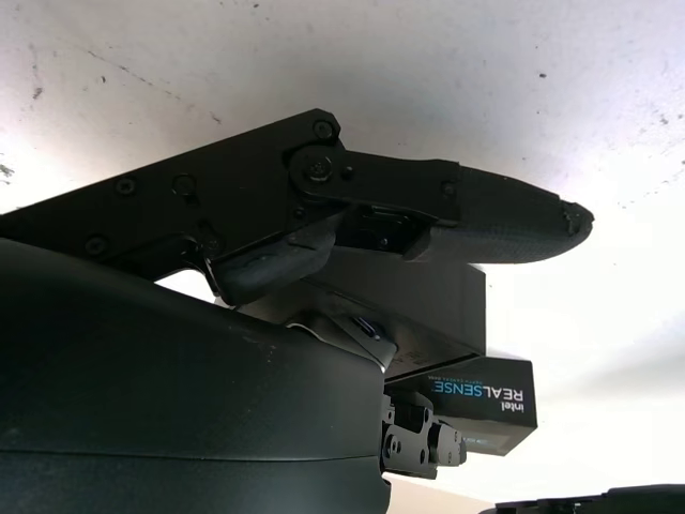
- Distance of point <172, 17> from the lens?
- 108 mm
- camera to point <249, 84> distance pls
- 121 mm
- Out of point <644, 232> and point <424, 371>, which is closer in?
- point <644, 232>
- What's the length of the vector from point <223, 31> to point <249, 84>?
- 16 mm
- what depth is point <581, 321> at
- 206 mm
- At what distance from the camera does point <639, 74> appear?
- 103 mm
- What depth does the camera see point <223, 31> at?
- 109 mm
